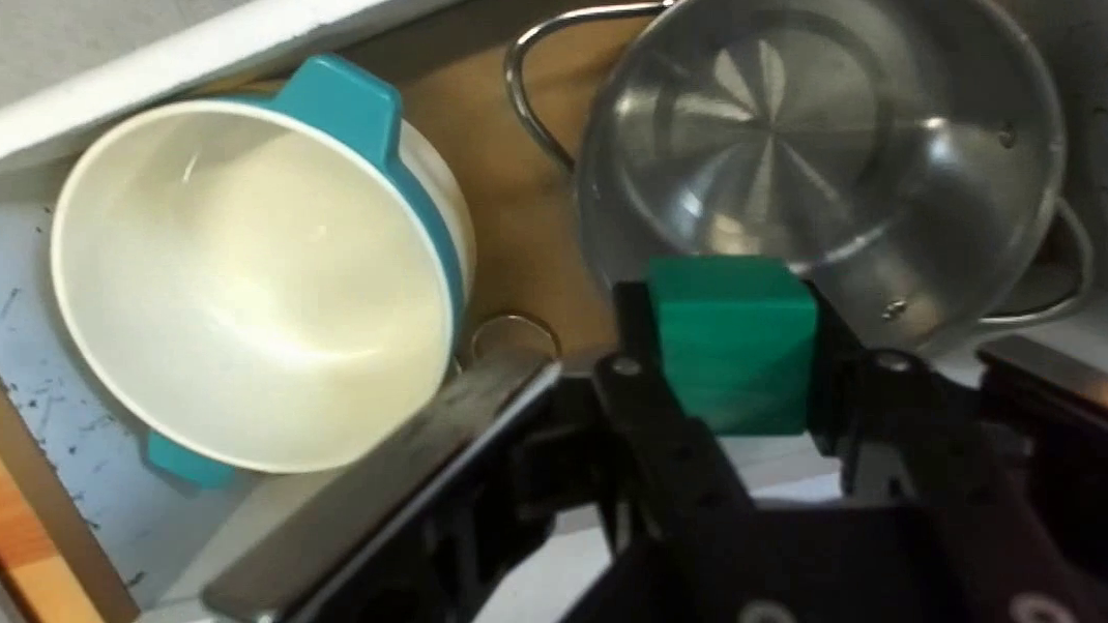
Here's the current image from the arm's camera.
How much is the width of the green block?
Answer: 29 millimeters.
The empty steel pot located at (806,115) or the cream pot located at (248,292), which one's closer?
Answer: The empty steel pot.
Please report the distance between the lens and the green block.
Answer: 143 millimeters.
